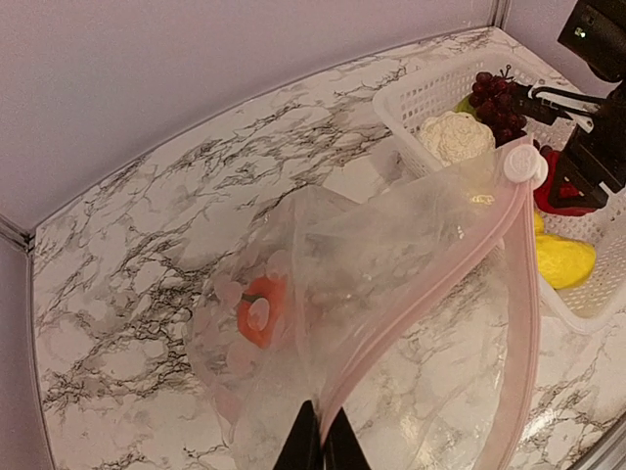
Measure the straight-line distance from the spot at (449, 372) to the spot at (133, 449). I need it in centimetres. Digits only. 38.7
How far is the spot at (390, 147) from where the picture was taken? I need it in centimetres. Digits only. 45.3
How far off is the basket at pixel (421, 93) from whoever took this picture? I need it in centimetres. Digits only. 38.0
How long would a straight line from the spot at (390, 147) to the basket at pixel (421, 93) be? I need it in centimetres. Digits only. 9.5
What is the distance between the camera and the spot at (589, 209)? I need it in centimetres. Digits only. 26.8
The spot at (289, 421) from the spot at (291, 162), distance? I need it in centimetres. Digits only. 33.9
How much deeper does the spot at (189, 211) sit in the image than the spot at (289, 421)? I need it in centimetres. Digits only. 14.0
